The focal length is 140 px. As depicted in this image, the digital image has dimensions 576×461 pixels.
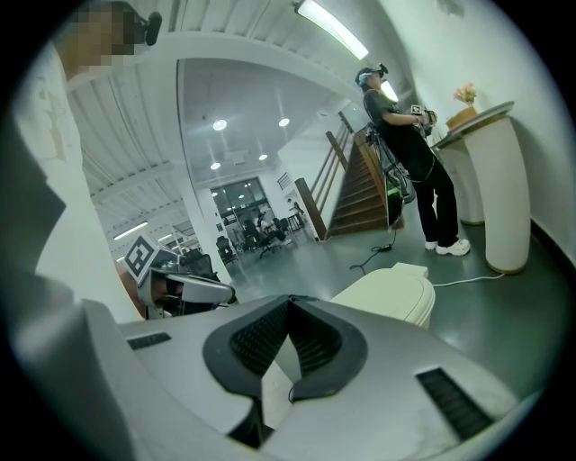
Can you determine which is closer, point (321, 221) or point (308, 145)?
point (321, 221)

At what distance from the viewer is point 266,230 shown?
375.2 cm

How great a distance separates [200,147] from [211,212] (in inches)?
125.05

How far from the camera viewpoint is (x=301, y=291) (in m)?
1.297

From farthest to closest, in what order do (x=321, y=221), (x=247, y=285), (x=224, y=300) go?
1. (x=321, y=221)
2. (x=247, y=285)
3. (x=224, y=300)

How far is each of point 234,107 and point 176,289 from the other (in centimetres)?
599.1

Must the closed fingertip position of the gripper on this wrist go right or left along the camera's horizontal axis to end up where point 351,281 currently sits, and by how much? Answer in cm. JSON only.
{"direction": "right", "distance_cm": 53.4}

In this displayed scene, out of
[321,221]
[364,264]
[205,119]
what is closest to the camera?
[364,264]

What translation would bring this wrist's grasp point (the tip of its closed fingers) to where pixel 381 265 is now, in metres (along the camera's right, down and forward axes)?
(0.800, 0.264, 0.907)

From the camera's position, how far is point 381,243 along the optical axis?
4.500 feet

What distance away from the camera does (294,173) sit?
262.2cm

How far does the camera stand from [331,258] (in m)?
1.683

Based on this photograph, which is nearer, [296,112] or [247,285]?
[247,285]

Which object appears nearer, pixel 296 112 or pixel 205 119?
pixel 205 119

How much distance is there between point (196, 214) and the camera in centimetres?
233.0

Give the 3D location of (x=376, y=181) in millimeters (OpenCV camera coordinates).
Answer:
(1083, -580, 1454)

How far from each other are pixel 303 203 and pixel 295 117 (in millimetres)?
5333

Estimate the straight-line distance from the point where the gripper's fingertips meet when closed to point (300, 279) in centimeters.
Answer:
156.0

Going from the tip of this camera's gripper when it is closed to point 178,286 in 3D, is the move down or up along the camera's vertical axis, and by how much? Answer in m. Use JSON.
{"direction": "down", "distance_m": 0.033}

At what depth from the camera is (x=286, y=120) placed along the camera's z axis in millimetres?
5179

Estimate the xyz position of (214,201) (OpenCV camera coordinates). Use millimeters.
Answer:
(-3952, -1446, 6621)

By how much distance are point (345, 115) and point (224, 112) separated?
493.7 centimetres

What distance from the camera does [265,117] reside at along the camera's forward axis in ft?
15.413

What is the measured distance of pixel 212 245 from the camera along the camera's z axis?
2363 millimetres

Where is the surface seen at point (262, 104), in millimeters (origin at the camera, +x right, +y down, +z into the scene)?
(-1025, -4776, 4115)

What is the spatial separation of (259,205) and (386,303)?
24.144 feet

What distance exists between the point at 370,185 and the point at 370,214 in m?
0.780
